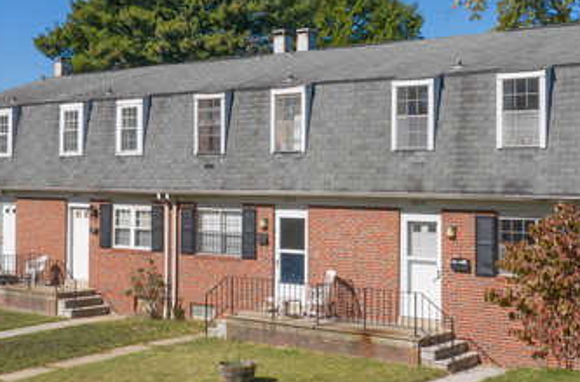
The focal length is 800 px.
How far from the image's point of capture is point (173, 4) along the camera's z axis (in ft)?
140

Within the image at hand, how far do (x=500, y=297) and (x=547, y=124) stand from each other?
581 centimetres

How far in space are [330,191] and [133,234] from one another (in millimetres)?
7511

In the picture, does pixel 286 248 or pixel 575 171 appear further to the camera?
pixel 286 248

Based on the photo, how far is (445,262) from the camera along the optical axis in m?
16.6

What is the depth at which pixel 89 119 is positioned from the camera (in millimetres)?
24369

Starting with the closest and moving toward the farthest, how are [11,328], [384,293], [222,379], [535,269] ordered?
[535,269]
[222,379]
[384,293]
[11,328]

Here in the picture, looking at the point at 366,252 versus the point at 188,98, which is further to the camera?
the point at 188,98

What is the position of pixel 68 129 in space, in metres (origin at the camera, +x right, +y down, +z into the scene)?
(-6.70, -1.87, 24.86)

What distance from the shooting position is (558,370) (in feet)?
49.4

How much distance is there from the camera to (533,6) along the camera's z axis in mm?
32290

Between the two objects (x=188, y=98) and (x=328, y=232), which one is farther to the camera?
(x=188, y=98)

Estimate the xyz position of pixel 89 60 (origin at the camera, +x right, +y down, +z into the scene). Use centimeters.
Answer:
(-1090, -716, 4433)

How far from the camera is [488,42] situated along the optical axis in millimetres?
19473

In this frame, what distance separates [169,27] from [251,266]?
23.5 m

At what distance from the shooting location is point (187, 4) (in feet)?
138

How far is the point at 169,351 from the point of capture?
1786 centimetres

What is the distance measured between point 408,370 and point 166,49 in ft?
96.9

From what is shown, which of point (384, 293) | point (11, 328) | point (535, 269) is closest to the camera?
point (535, 269)

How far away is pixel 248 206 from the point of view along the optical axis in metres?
20.3

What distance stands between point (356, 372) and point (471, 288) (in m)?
2.99

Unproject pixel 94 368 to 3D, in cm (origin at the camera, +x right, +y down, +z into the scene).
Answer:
(-386, 352, 1651)

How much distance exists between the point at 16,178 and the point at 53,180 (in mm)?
1831
